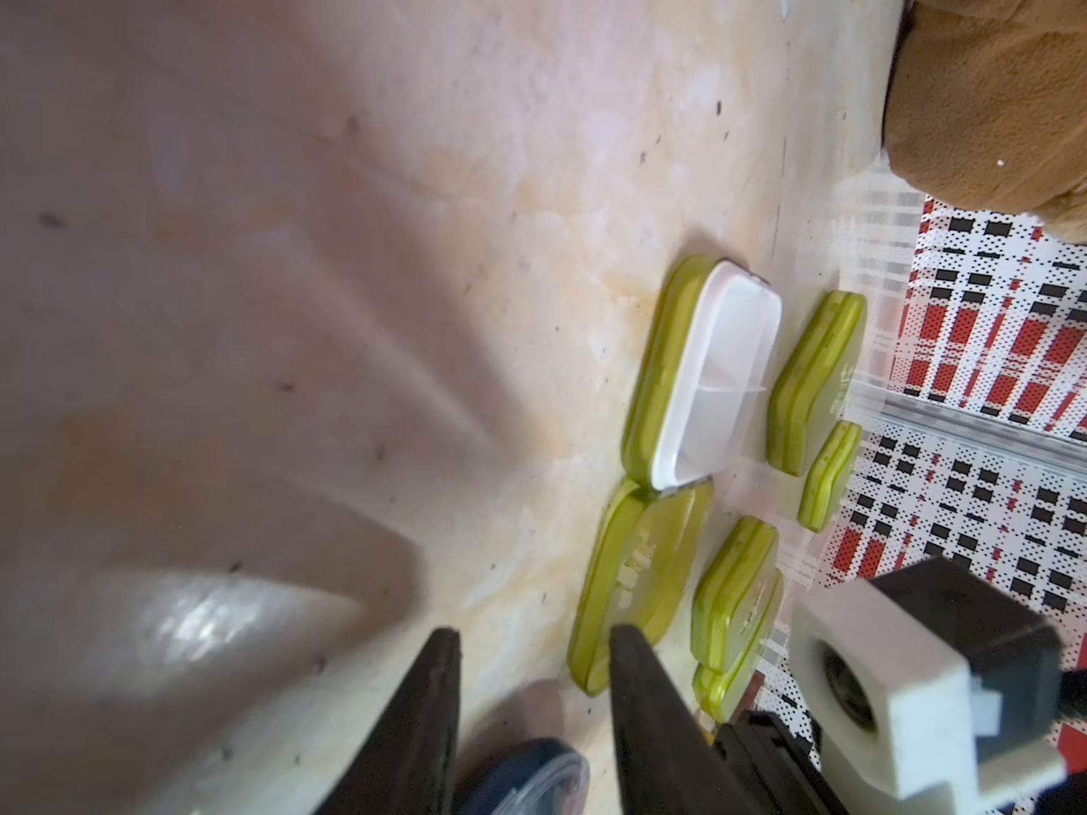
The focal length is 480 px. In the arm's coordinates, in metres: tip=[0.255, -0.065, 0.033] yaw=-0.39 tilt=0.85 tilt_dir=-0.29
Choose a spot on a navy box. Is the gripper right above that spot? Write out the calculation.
Navy box: at (526, 774)
Going straight down, the gripper lands at: (451, 588)
Gap right in the picture ≈ 0.014 m
Gap up in the picture ≈ -0.068 m
Picture right, in the arm's axes = (cos(yaw), sin(yaw)) = (cos(-0.39), sin(-0.39)) = (0.925, -0.380)
Picture up, in the arm's axes = (-sin(yaw), cos(yaw)) = (0.380, 0.925)
Move = gap right × picture right + gap up × picture up = 0.014 × (0.925, -0.380) + (-0.068) × (0.380, 0.925) = (-0.013, -0.068) m
New position = tip + move = (0.255, -0.065) + (-0.013, -0.068) = (0.242, -0.133) m
Distance to move = √((-0.013)² + (-0.068)²) = 0.069 m
Lined up (within 0.02 m)? 0.069 ≥ 0.02, so no
